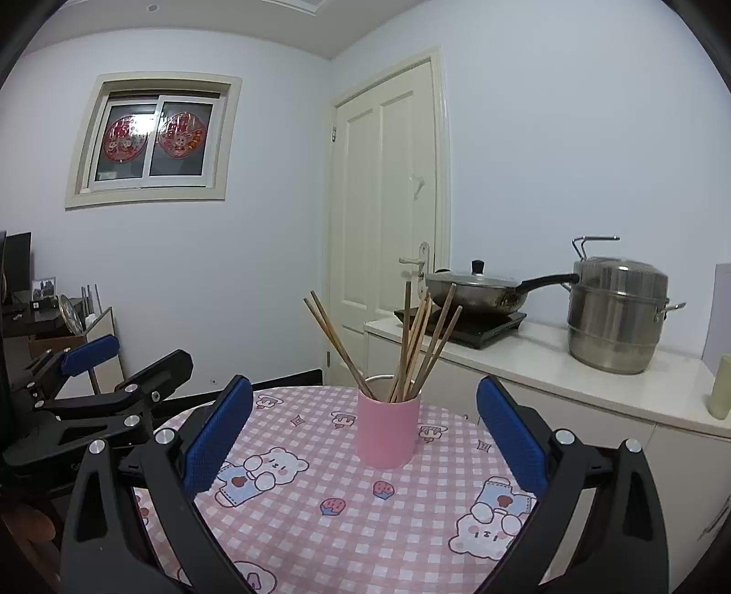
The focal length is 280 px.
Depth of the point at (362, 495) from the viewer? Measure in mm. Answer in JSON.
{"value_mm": 274}
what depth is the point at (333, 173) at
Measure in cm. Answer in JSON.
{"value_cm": 169.7}
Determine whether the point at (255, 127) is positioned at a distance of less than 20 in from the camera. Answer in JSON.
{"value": false}
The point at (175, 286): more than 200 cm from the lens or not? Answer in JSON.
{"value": false}
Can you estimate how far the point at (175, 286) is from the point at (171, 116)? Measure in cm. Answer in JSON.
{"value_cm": 105.6}
